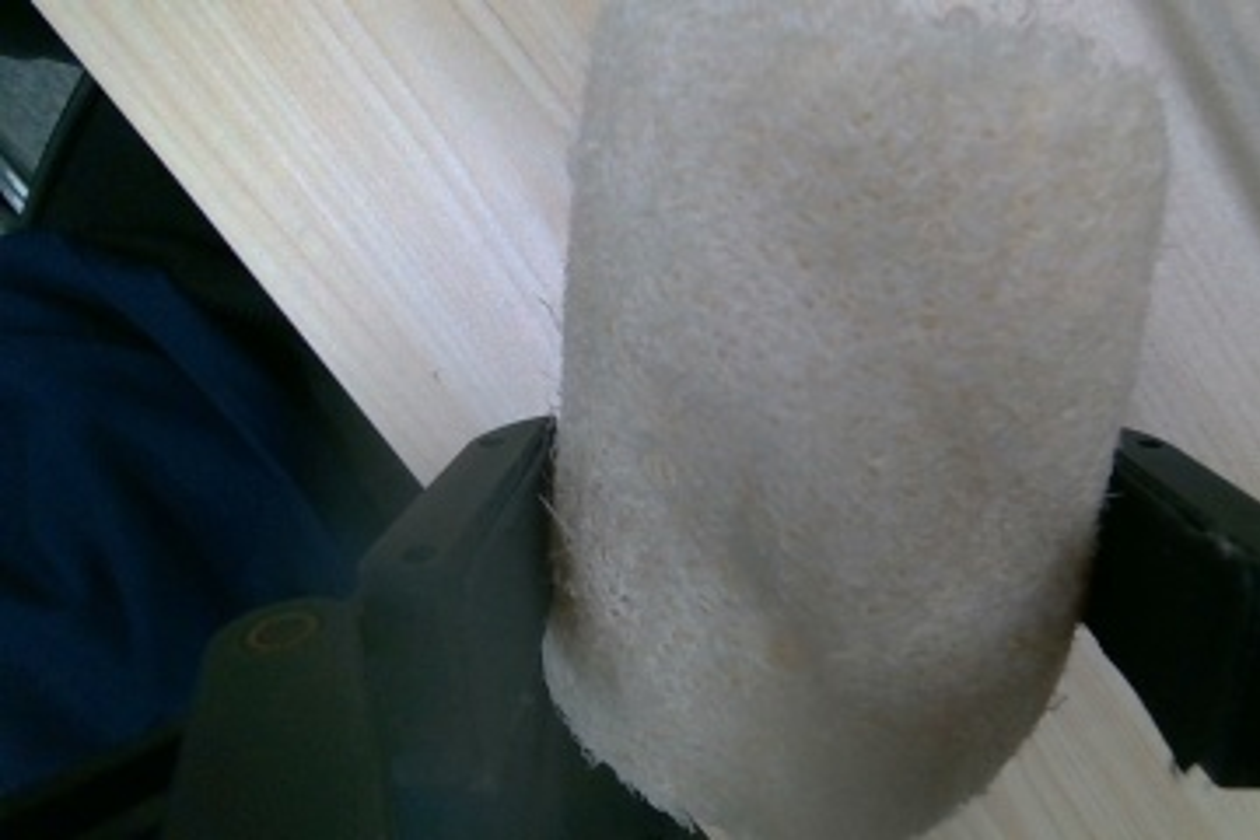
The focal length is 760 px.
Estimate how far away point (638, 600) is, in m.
0.08
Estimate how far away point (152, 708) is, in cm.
24.2
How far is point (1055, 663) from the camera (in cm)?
8.4
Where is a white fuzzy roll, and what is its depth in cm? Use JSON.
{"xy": [869, 169], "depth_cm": 6.0}
